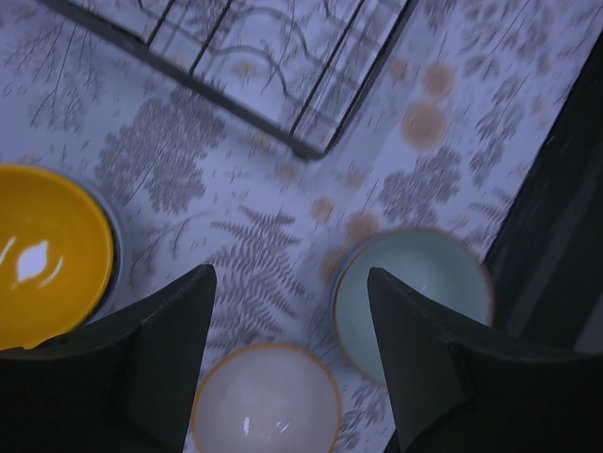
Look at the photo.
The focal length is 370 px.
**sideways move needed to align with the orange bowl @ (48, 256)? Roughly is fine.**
Left by 17 cm

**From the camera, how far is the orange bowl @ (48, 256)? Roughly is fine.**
25 cm

